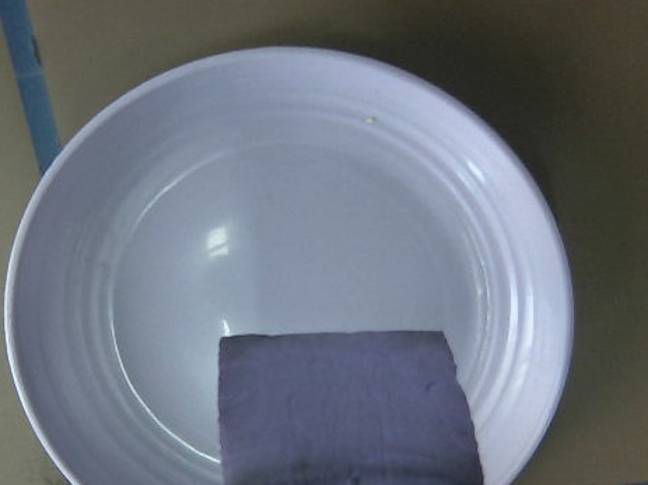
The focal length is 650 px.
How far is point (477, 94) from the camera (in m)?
0.227
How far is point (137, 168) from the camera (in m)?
0.226
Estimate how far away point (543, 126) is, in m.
0.230
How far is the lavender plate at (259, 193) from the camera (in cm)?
22.5
